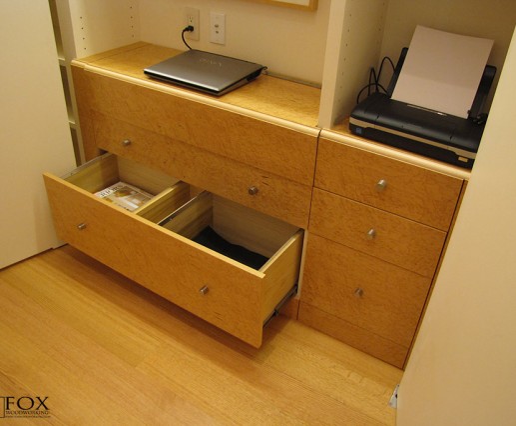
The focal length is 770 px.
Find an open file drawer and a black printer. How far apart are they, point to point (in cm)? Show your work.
Open file drawer: at (176, 250), depth ≈ 240.0 cm
Black printer: at (423, 123), depth ≈ 216.0 cm
Difference in the image plane ≈ 81.3 cm
Depth difference = 240.0 − 216.0 = 24.0 cm
Straight-line distance = √(difference in the image plane² + depth difference²) = √(81.3² + 24.0²) = 84.8 cm
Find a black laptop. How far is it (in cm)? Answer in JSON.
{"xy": [206, 71], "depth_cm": 254.6}
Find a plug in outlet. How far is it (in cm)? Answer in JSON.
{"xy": [193, 22], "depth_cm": 275.0}
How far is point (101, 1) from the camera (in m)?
2.72
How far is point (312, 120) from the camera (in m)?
2.31
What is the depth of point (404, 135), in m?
2.15
